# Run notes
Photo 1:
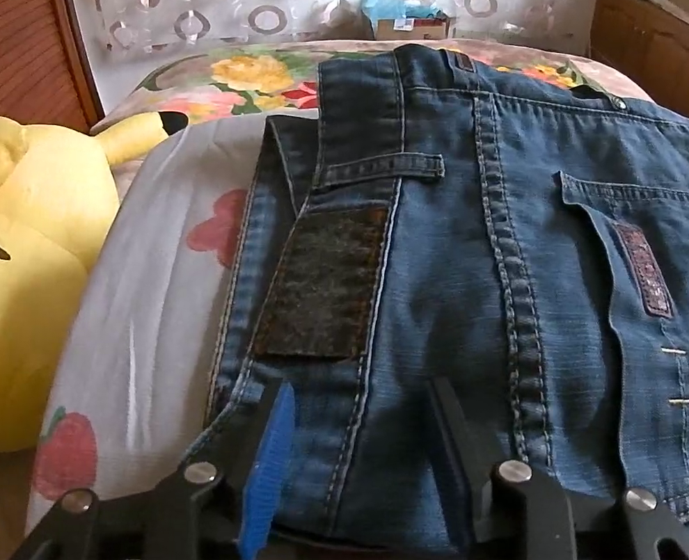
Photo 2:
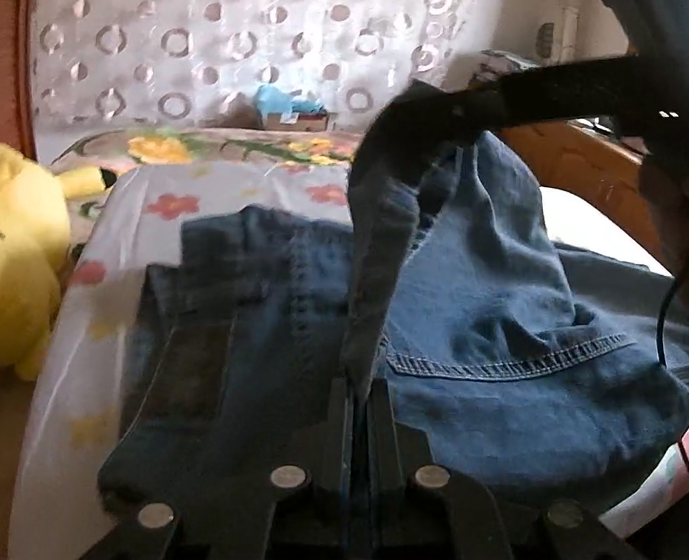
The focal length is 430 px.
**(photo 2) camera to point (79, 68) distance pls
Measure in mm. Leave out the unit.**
1541

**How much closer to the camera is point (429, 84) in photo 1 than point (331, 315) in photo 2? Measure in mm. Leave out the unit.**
54

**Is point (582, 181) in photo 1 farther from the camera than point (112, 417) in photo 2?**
no

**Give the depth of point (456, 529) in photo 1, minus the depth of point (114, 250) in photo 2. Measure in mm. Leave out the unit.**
-250

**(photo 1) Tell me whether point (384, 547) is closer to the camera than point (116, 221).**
yes

